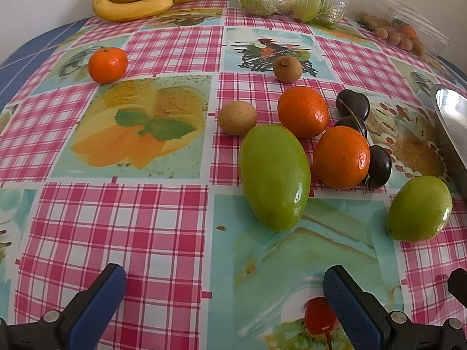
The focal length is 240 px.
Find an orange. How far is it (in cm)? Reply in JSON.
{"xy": [341, 157], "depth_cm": 11.2}
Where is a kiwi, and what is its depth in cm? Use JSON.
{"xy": [287, 67], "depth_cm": 16.8}
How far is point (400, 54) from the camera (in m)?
0.252
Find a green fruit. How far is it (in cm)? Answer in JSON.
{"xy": [275, 170], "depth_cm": 10.4}
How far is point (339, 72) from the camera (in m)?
0.205
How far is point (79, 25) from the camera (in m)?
0.330
